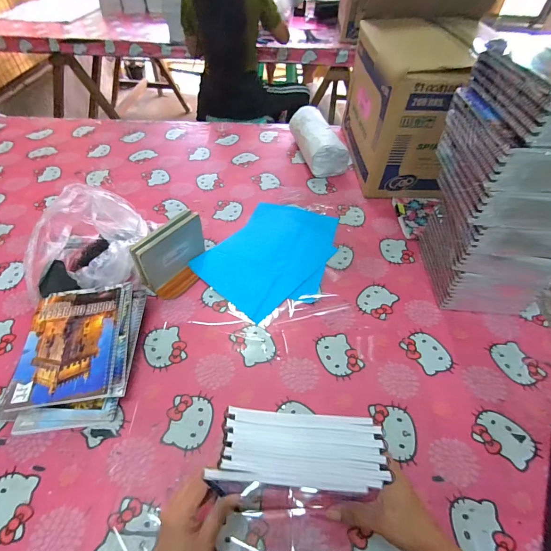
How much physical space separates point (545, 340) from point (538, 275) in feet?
0.544

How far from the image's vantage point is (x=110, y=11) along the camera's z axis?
200.4cm

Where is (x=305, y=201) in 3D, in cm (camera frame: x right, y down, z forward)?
(7.9, -19.9, 85.7)

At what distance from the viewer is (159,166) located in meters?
0.940

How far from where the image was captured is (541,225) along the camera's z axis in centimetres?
47.3

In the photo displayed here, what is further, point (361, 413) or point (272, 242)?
point (272, 242)

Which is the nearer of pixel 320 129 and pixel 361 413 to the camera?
pixel 361 413

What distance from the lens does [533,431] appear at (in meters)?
0.522

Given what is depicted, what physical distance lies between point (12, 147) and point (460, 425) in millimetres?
1383

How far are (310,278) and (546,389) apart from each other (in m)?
0.443

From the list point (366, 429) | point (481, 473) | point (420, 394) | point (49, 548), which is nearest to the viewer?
point (366, 429)

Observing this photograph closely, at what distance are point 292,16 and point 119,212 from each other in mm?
2291

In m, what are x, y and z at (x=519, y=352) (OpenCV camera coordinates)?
(0.442, 0.140, 0.597)

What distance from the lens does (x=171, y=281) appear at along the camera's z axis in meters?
0.655

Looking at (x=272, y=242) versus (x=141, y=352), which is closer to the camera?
(x=141, y=352)

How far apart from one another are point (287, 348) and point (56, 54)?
2.209 metres

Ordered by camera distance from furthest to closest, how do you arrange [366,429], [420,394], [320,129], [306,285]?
[320,129], [306,285], [420,394], [366,429]

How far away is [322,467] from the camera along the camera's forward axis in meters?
0.304

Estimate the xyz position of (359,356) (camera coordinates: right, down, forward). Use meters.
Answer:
(0.151, 0.147, 0.584)

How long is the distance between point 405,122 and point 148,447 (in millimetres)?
806

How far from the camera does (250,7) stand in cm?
137.6

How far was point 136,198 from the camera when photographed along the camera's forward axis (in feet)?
2.757

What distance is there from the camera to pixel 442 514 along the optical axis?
1.451 feet
